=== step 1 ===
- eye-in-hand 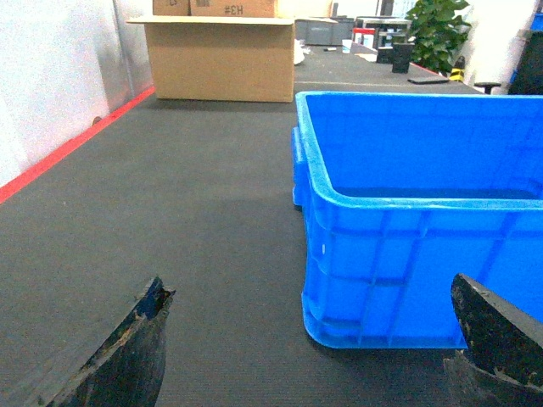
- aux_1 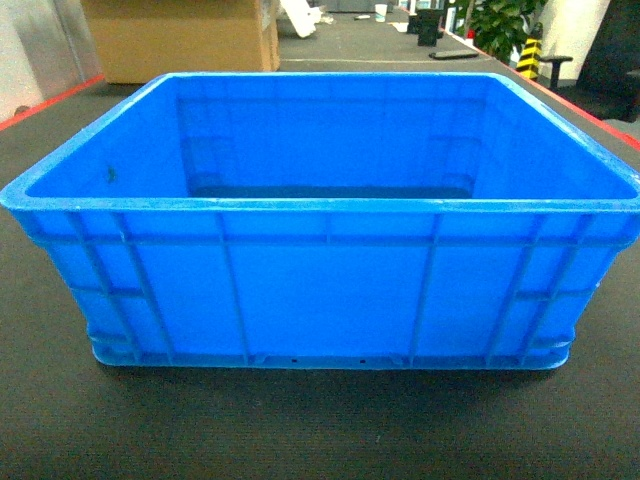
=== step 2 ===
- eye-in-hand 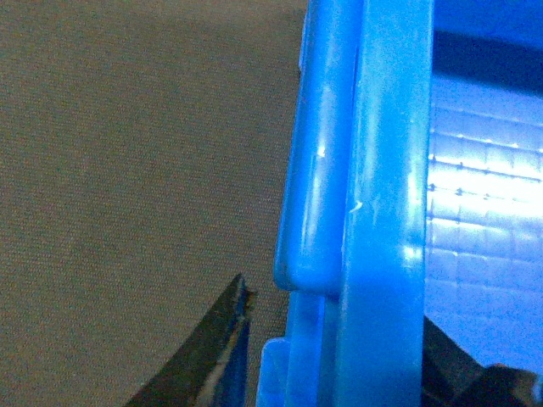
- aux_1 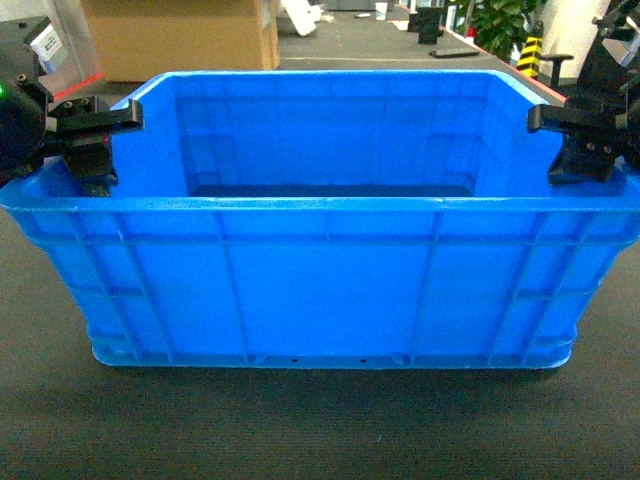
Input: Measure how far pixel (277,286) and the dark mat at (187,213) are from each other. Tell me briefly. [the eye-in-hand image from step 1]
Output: Going straight from pixel (277,286) to the dark mat at (187,213) covers 8.3 in.
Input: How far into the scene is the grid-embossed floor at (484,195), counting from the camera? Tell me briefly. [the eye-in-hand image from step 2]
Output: The grid-embossed floor at (484,195) sits 9.8 in from the camera.
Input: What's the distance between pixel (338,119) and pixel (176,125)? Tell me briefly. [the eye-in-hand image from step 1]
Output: Measured in 3D, the distance from pixel (338,119) to pixel (176,125) is 21.4 in.
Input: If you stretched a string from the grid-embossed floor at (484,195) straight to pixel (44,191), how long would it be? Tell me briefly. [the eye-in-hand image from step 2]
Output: As the crow flies, the grid-embossed floor at (484,195) to pixel (44,191) is 11.8 in.
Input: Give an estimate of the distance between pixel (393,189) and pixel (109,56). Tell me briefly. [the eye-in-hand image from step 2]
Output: distance from pixel (393,189) to pixel (109,56) is roughly 9.8 in
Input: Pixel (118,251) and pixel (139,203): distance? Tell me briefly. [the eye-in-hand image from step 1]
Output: The real-world distance between pixel (118,251) and pixel (139,203) is approximately 5.1 in.
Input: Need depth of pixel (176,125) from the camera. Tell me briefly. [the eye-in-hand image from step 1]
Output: From the lens, pixel (176,125) is about 36.0 in away.
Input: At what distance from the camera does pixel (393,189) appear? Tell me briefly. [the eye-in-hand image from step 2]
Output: Pixel (393,189) appears at a camera distance of 2.7 in.
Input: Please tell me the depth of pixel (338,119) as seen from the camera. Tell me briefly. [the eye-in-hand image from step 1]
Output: In camera coordinates, pixel (338,119) has a depth of 20.5 in.
